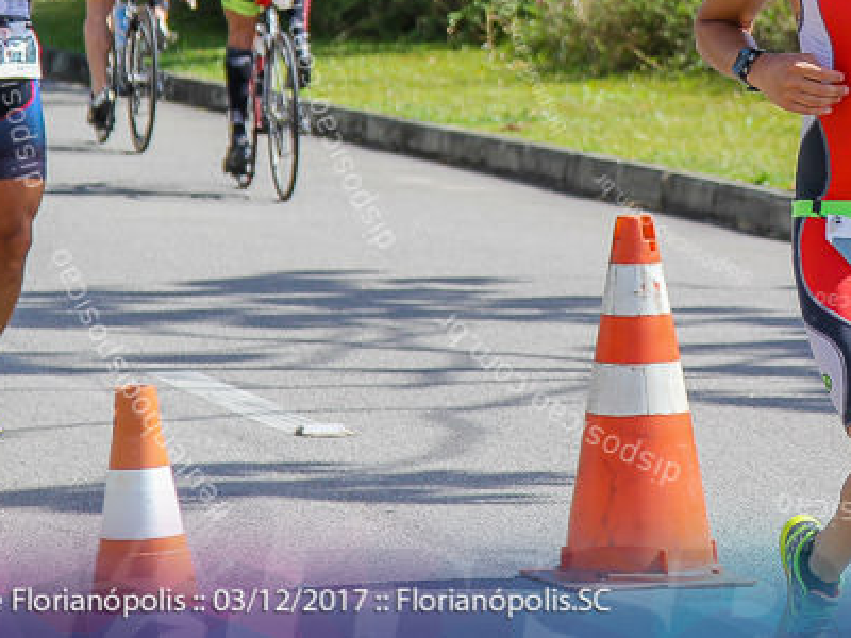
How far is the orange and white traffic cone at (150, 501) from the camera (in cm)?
954.7
